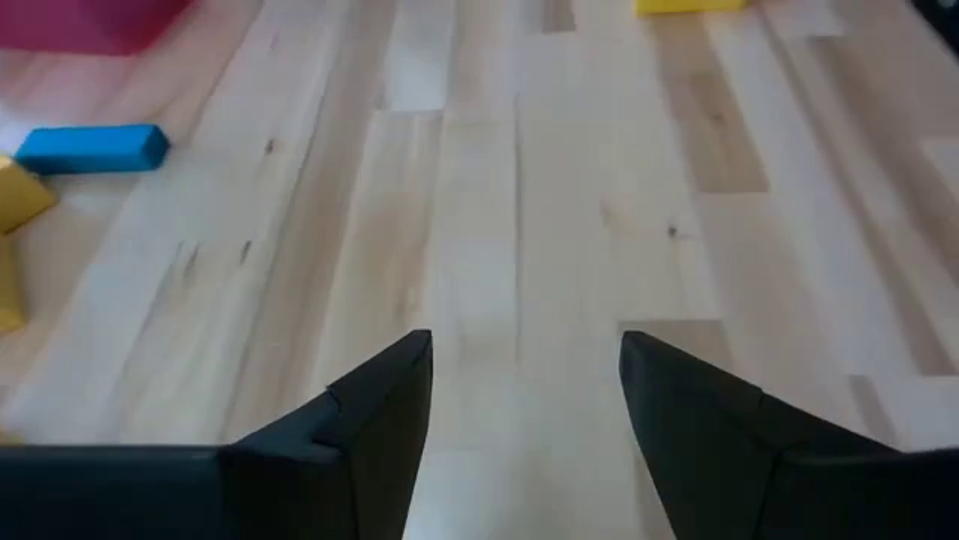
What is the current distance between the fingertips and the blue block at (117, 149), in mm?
285 millimeters
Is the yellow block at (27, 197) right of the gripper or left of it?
left
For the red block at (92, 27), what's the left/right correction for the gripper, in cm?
27.8 centimeters to the left
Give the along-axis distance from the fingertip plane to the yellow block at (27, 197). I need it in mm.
160 millimeters
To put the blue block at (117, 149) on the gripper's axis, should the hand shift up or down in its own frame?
up
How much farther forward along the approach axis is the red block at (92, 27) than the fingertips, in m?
0.267 meters
